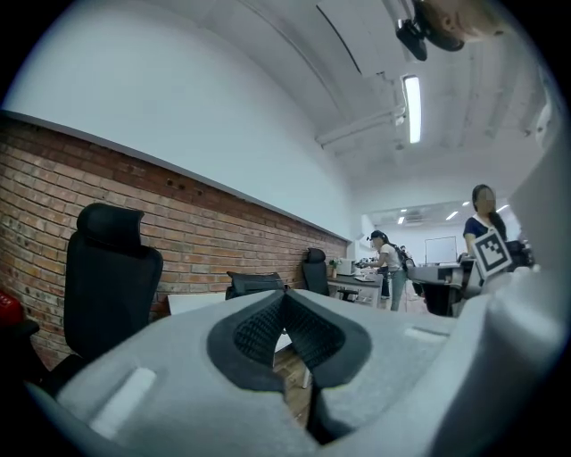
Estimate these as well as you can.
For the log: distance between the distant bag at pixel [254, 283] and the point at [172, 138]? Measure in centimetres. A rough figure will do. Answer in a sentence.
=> The 3D distance between the distant bag at pixel [254, 283] and the point at [172, 138] comes to 87 centimetres.
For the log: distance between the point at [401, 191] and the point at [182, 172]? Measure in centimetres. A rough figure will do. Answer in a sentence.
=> The 3D distance between the point at [401, 191] and the point at [182, 172] comes to 370 centimetres.
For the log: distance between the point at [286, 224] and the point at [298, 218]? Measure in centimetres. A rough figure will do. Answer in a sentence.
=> The 3D distance between the point at [286, 224] and the point at [298, 218] comes to 14 centimetres.
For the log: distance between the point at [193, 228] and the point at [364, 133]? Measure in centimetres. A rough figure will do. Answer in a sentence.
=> The 3D distance between the point at [193, 228] and the point at [364, 133] comes to 233 centimetres.
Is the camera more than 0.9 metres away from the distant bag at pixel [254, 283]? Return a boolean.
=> false
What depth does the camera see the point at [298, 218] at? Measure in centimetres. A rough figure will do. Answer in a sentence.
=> The camera is separated from the point at [298, 218] by 135 centimetres.
